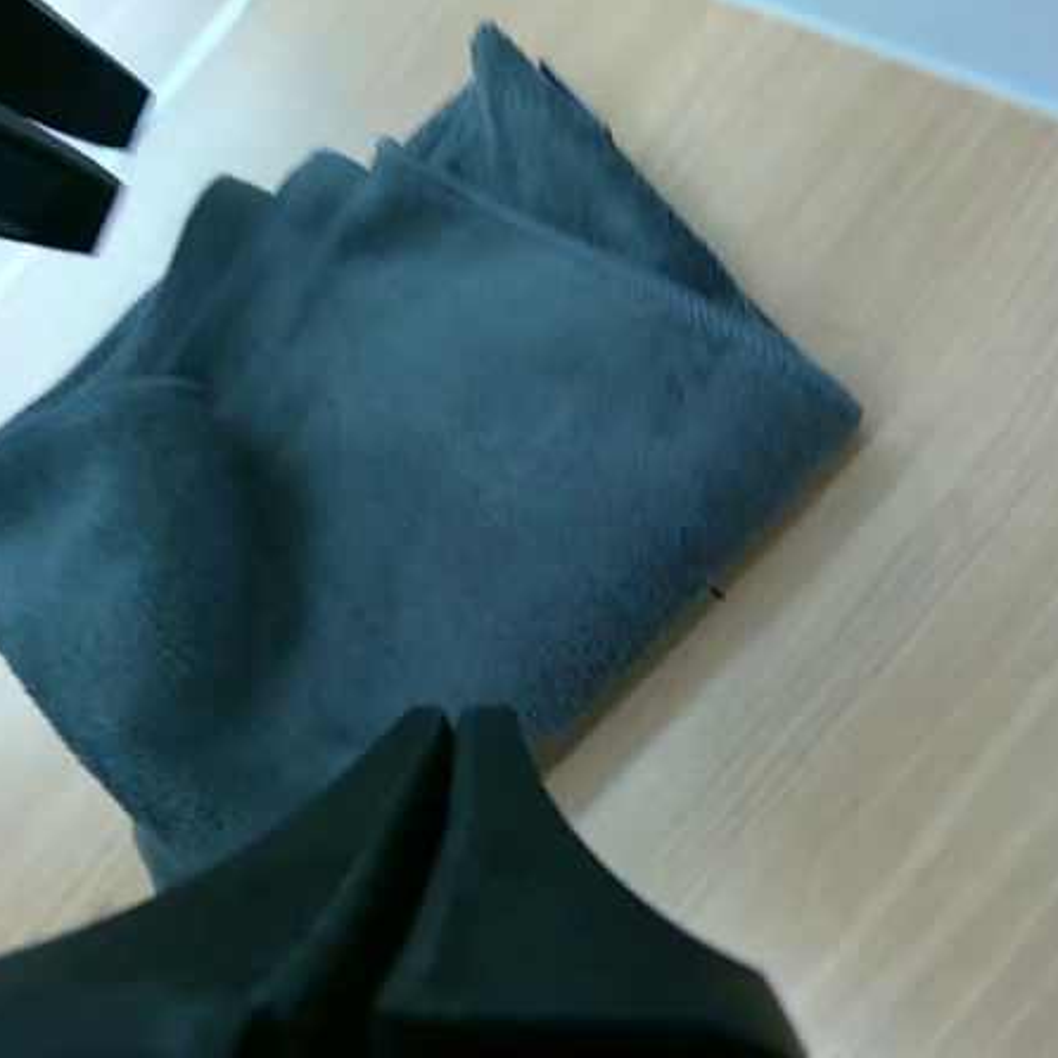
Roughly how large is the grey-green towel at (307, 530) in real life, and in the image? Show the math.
Real size ≈ 19.5 cm
Edges: (72, 745), (664, 205)
Apparent size = √((664 - 72)² + (745 - 205)²) = 801 px
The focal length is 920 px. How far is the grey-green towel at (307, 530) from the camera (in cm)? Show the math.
Distance = focal length · real size / apparent size = 920 · 19.5 / 801 = 22.4 cm
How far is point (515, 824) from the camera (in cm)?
8.2
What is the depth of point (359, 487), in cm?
24.6
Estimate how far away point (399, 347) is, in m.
0.26
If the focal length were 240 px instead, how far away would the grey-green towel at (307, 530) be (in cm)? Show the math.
Distance = focal length · real size / apparent size = 240 · 19.5 / 801 = 5.8 cm
